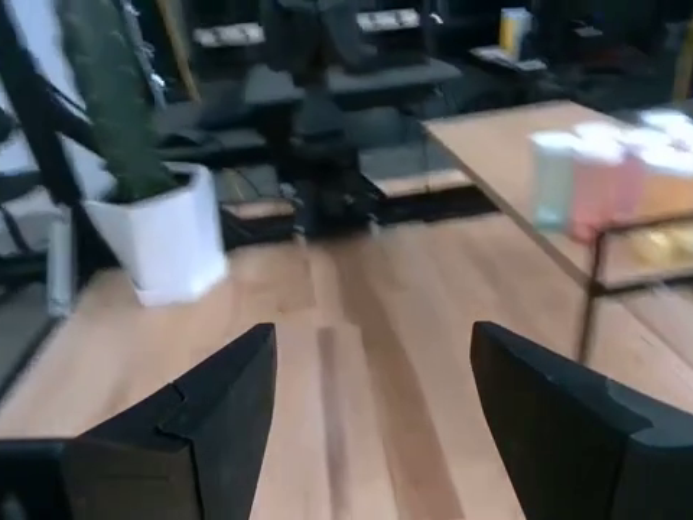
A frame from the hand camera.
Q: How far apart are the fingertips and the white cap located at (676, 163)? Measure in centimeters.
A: 22.6 centimeters
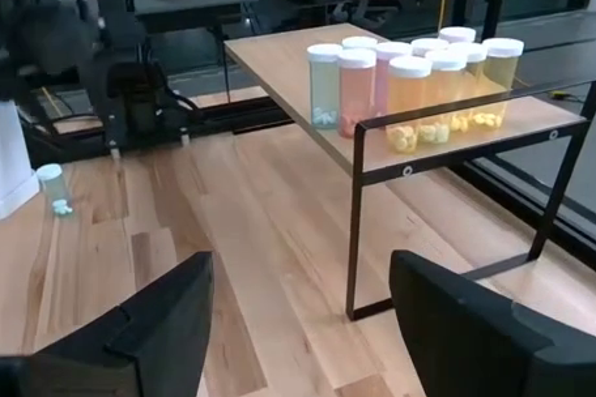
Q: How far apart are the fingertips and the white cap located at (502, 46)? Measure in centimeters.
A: 26.5 centimeters
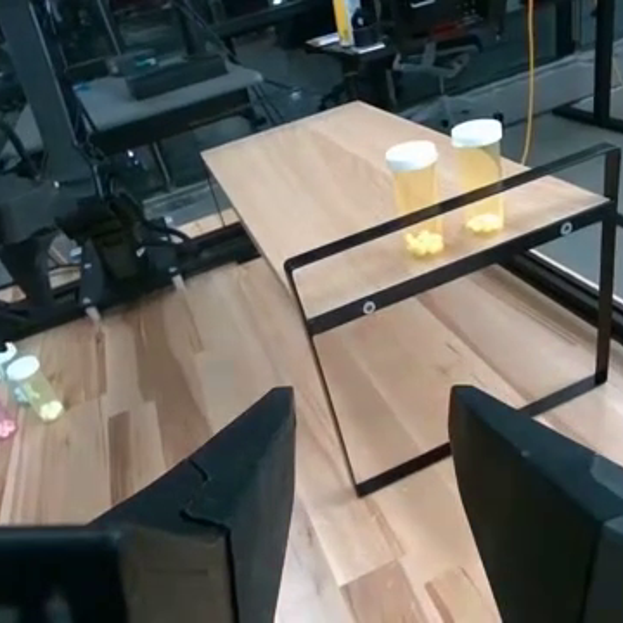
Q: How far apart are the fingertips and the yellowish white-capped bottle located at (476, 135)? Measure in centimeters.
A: 23.0 centimeters
